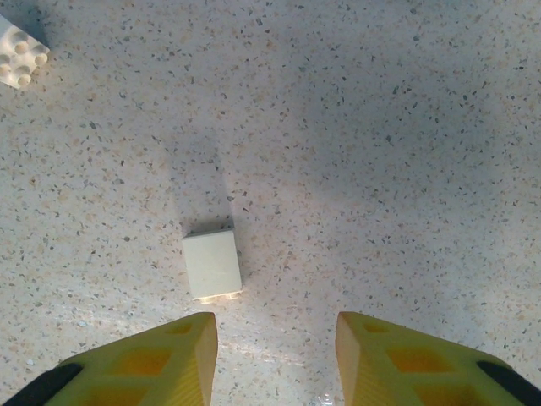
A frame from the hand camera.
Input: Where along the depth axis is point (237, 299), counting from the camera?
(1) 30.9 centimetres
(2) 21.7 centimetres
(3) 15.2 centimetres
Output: 2
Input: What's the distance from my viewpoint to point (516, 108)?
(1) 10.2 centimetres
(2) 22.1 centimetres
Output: 2
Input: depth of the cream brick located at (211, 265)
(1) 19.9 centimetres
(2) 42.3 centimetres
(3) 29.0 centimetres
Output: 1
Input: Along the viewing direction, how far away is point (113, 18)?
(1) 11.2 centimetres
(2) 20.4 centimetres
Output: 2
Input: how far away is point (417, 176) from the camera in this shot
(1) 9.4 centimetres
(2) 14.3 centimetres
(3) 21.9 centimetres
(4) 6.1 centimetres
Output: 3
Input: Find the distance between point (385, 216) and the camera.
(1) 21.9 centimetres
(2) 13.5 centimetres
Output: 1
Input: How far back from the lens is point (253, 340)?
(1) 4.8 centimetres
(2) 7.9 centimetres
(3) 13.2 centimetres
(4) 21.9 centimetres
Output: 4
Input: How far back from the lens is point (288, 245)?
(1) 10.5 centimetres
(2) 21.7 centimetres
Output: 2
